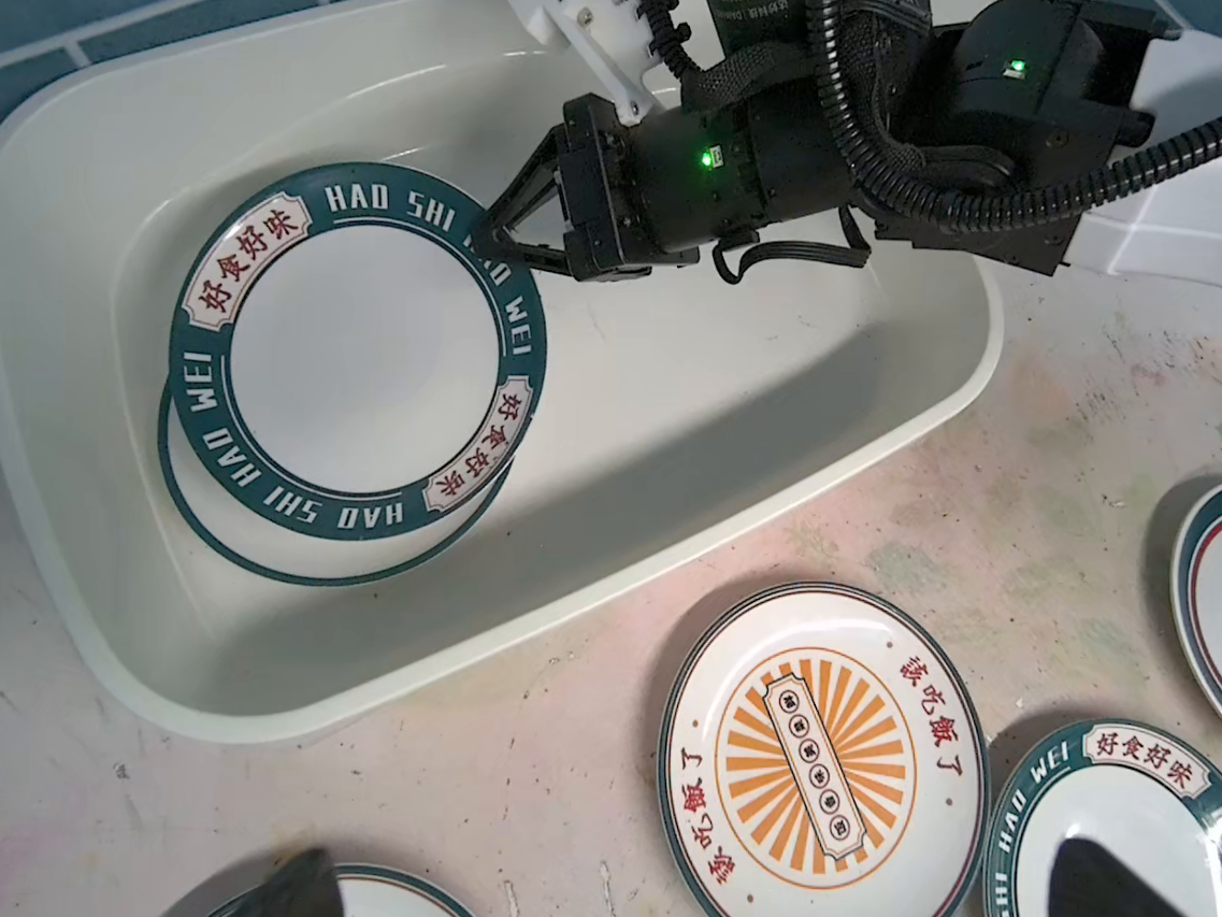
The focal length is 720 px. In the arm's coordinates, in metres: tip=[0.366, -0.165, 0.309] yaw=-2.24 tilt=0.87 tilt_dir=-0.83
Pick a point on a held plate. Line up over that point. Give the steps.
Held plate: at (357, 361)
Going straight down, the gripper lands at: (579, 802)
Error right in the picture ≈ -0.133 m
Error up in the picture ≈ 0.211 m
Picture right, in the arm's axes = (cos(yaw), sin(yaw)) = (cos(-2.24), sin(-2.24)) = (-0.620, -0.784)
Picture up, in the arm's axes = (-sin(yaw), cos(yaw)) = (0.784, -0.620)
Move = error right × picture right + error up × picture up = -0.133 × (-0.620, -0.784) + 0.211 × (0.784, -0.620) = (0.248, -0.027) m
Goal = tip + move = (0.366, -0.165) + (0.248, -0.027) = (0.614, -0.192) m
Length of the move = √(0.248² + (-0.027)²) = 0.249 m
Lined up before the move (within 0.02 m)? 0.249 ≥ 0.02, so no
